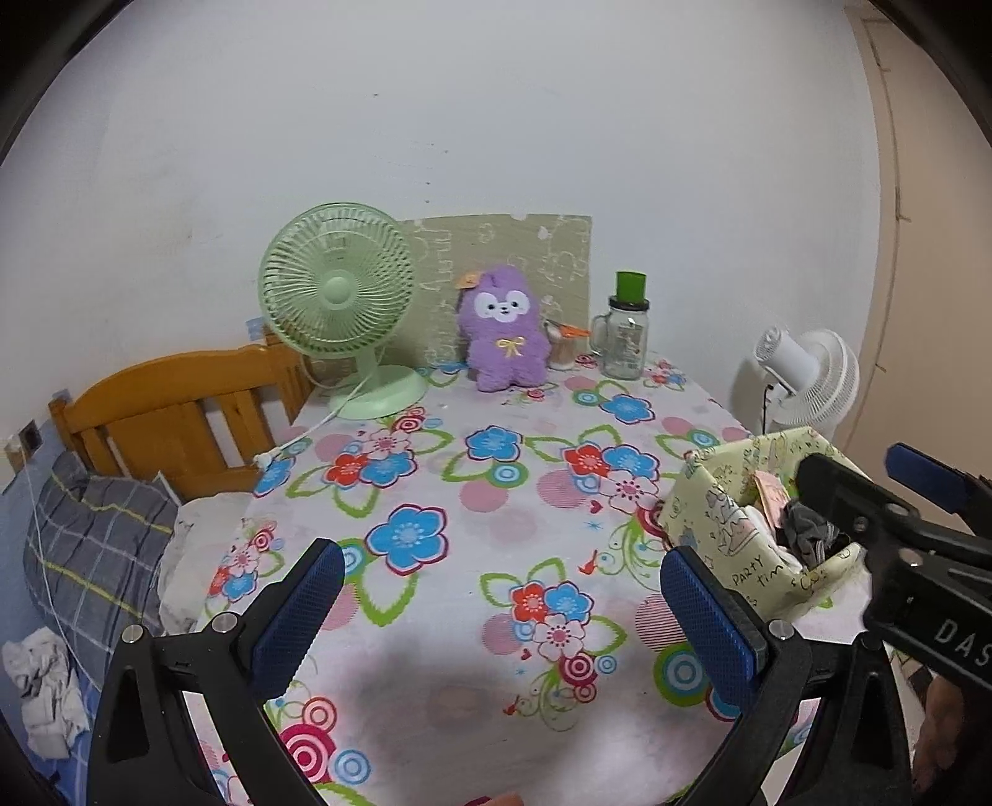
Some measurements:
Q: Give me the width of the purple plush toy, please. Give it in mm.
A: 123 mm
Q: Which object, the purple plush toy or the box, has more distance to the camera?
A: the purple plush toy
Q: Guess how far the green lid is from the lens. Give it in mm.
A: 564 mm
